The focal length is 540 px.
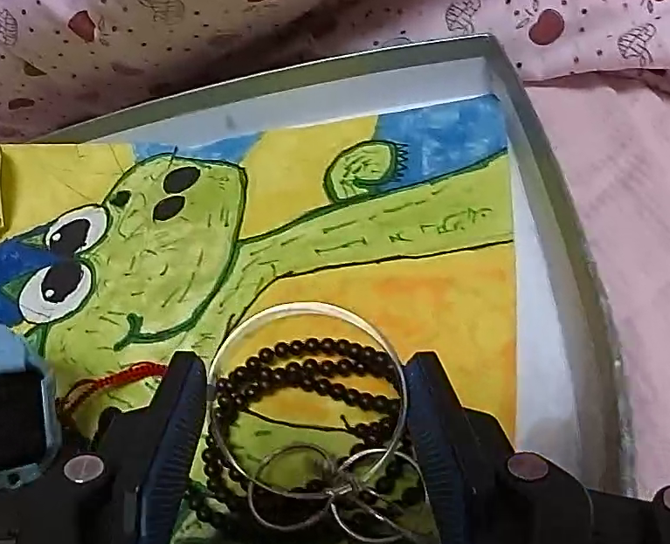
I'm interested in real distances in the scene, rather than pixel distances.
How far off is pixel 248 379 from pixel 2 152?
24.5 cm

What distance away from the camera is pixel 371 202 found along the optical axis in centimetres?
23.6

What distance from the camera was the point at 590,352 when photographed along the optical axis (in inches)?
5.83

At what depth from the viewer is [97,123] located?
30.3 centimetres

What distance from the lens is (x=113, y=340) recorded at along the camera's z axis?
0.744ft

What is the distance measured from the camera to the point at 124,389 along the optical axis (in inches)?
8.18

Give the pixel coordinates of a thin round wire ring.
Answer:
(310, 382)

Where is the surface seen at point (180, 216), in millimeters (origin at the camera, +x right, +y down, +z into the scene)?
(-80, -28, 269)

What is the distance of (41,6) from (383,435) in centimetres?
26.6

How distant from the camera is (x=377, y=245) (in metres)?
0.220

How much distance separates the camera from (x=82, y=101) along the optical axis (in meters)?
0.317

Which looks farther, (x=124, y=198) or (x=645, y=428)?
(x=124, y=198)

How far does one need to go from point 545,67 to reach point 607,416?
7.46 inches

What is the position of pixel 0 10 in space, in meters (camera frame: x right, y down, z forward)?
(-0.189, -0.145, 0.234)

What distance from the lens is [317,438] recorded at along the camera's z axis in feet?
0.566

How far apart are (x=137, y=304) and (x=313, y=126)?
0.130m

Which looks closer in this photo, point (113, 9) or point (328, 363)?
point (328, 363)

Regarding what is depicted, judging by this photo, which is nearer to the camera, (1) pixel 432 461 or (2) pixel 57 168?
(1) pixel 432 461
